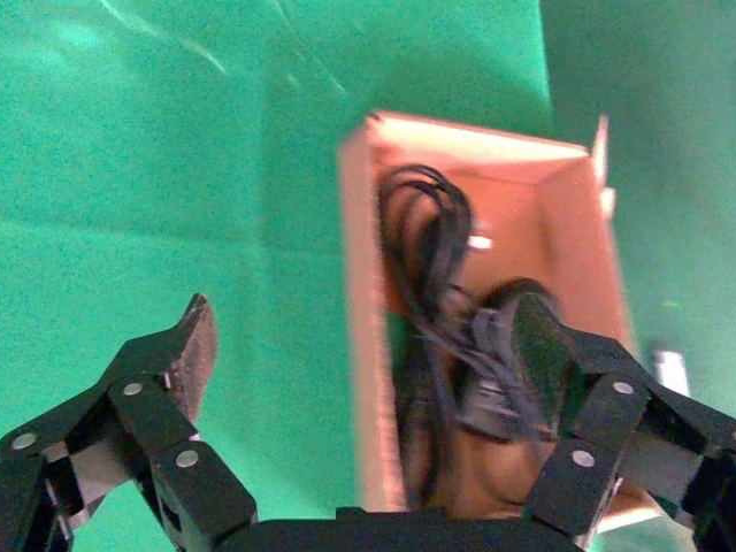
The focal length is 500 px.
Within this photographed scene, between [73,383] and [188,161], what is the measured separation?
13.9cm

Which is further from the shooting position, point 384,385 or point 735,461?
point 384,385

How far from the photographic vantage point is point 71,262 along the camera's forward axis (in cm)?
24.8

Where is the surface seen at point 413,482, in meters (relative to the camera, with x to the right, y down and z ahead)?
(0.027, 0.125, 0.303)

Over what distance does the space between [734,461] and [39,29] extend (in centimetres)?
35.1

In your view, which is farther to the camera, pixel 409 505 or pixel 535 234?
pixel 535 234

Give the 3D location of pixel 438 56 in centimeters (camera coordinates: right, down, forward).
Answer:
(5.6, -17.6, 40.8)

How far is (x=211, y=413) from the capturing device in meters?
0.262

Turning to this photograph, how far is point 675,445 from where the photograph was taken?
100mm

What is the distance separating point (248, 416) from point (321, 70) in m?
0.238

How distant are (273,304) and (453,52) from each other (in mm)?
268

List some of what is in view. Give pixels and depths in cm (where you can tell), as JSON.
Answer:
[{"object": "mouse", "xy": [484, 419], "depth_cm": 33.2}, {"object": "box", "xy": [361, 289], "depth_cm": 29.5}, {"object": "power cord", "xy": [426, 246]}]

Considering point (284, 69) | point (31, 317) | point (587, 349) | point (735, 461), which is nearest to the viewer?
point (735, 461)

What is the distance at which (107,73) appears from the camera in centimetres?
28.1

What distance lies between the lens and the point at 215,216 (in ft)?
0.951

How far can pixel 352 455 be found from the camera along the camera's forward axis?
0.293m

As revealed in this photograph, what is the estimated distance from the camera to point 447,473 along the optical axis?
314mm

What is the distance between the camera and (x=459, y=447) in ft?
1.070
